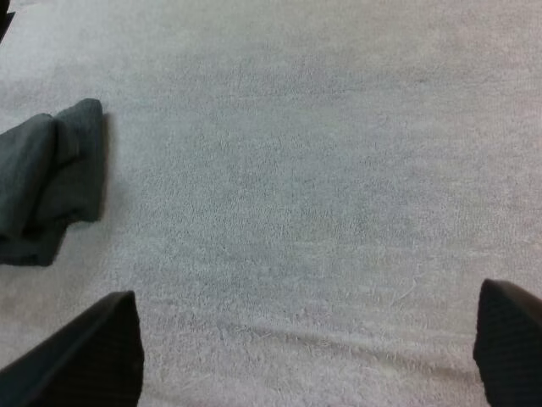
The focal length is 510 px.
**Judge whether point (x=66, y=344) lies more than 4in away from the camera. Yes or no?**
No.

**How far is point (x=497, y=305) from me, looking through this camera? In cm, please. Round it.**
10cm.

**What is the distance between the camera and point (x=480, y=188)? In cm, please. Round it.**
43cm.

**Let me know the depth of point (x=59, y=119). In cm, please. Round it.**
57cm.

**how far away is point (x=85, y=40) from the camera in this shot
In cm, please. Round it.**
68cm.

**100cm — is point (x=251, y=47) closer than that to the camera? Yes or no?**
Yes.

